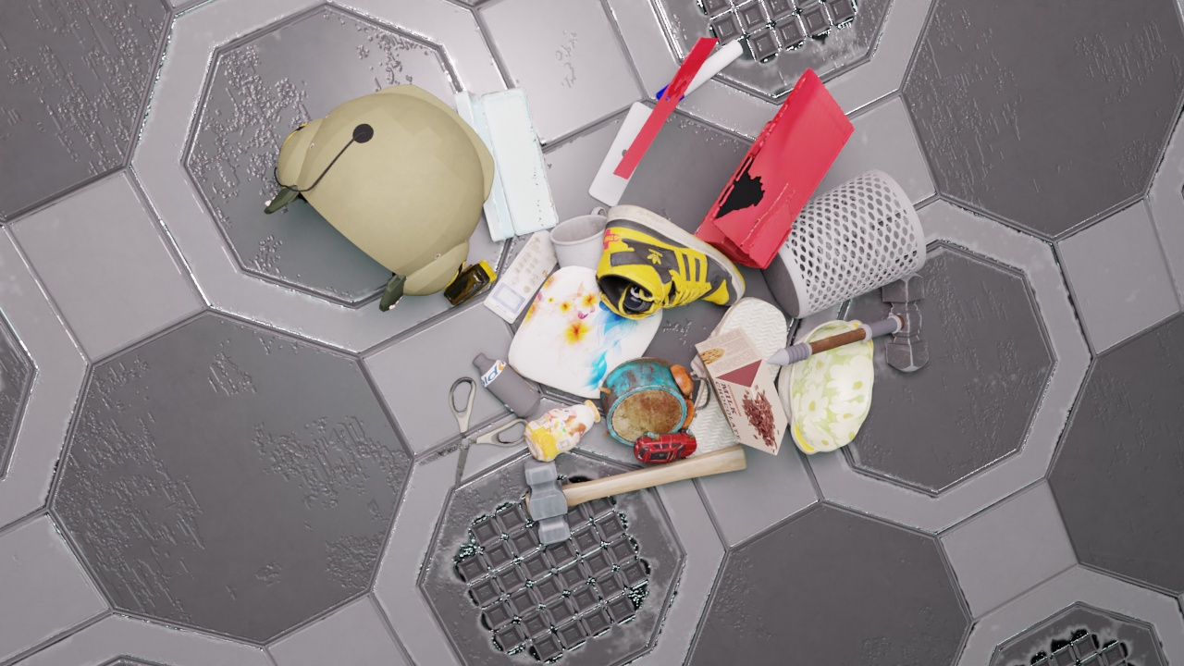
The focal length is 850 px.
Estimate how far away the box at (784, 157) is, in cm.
105.0
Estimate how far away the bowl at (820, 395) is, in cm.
123.7
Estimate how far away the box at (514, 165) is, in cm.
113.7
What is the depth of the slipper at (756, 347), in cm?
124.4
